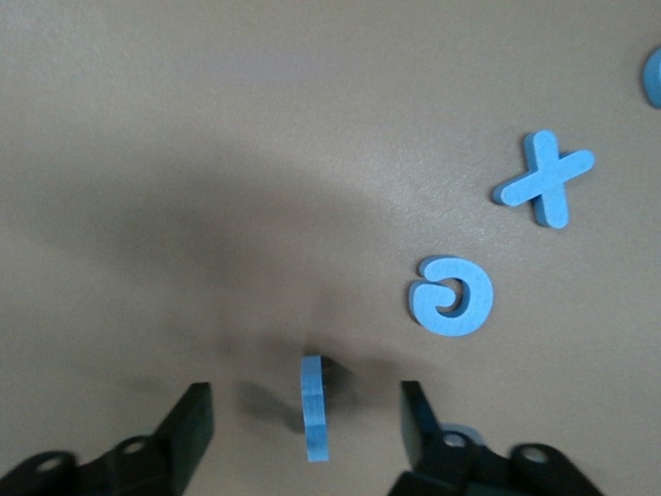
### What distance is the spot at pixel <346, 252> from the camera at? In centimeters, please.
16.0 cm

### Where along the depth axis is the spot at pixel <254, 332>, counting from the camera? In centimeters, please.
16.3 cm

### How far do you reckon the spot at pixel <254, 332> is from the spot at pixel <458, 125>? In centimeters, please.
11.5 cm

